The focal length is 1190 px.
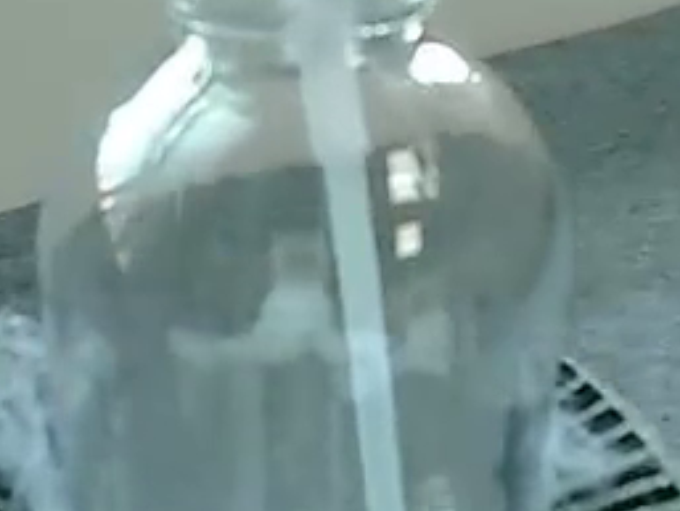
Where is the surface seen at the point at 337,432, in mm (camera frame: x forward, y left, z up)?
(107, 0, -16)

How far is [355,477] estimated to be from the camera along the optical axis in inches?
4.29

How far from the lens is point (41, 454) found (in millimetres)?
114

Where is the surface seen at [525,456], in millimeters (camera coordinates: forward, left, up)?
(111, -16, -18)

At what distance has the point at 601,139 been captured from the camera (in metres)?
0.51

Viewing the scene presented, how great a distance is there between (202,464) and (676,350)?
0.31 metres

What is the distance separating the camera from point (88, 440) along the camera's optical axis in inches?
4.45

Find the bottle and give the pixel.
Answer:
(300,342)

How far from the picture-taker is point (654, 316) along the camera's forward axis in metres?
0.41

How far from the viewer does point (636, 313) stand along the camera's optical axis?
411 mm

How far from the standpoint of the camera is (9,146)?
0.44 m

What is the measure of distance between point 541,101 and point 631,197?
0.08 m

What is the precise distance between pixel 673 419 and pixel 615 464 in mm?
269

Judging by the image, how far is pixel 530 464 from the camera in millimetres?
112
